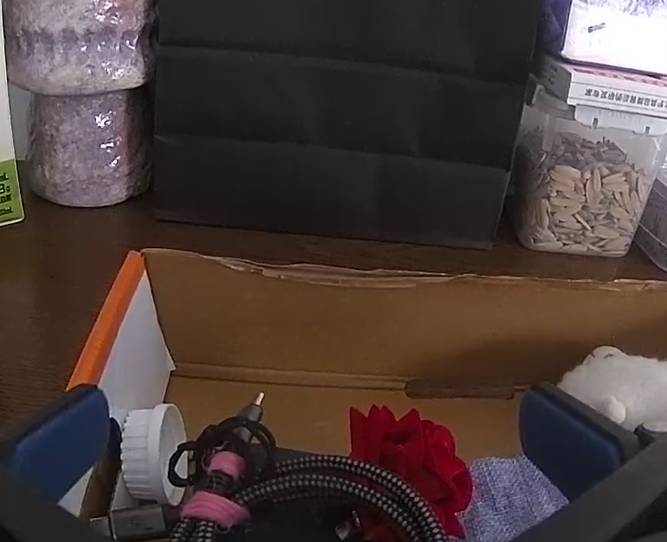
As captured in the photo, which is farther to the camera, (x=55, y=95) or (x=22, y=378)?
(x=55, y=95)

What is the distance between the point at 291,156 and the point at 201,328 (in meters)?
0.181

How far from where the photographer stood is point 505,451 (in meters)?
0.290

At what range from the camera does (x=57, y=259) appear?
0.398 m

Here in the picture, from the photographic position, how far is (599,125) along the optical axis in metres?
0.409

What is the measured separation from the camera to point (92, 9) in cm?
37.7

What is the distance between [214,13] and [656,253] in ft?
1.246

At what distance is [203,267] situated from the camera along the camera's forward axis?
0.929 feet

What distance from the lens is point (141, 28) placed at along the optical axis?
0.410 metres

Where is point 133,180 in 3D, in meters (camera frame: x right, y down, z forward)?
(-0.153, -0.068, 0.474)

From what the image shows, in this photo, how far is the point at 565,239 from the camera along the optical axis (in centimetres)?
46.7

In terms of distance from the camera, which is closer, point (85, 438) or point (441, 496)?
point (85, 438)

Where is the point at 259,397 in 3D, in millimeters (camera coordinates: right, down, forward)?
(-35, 60, 304)

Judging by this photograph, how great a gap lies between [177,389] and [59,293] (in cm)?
12.0

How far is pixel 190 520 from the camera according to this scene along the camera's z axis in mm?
188

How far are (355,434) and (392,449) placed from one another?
17mm

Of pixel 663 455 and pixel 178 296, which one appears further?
pixel 178 296

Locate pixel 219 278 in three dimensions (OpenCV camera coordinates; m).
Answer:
(-0.051, 0.004, 0.286)

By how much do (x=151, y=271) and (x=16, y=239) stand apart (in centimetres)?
19.3

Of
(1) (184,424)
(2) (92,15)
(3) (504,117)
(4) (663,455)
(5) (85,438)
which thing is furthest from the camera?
(3) (504,117)

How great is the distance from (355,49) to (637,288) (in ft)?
0.765

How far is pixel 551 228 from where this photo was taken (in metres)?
0.463

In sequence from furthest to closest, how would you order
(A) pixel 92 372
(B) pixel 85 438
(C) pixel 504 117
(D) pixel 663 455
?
1. (C) pixel 504 117
2. (A) pixel 92 372
3. (B) pixel 85 438
4. (D) pixel 663 455
